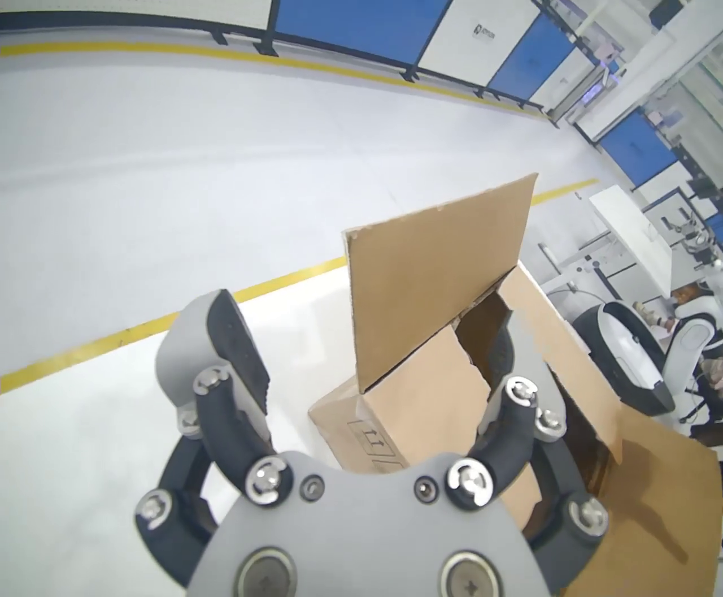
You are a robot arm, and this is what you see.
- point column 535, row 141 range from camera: 3.55 metres
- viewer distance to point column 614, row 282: 2.44 metres
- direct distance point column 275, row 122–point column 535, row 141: 3.65 metres
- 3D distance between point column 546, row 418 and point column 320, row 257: 1.19 metres
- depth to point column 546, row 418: 0.08 metres
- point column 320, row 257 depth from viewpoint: 1.22 metres
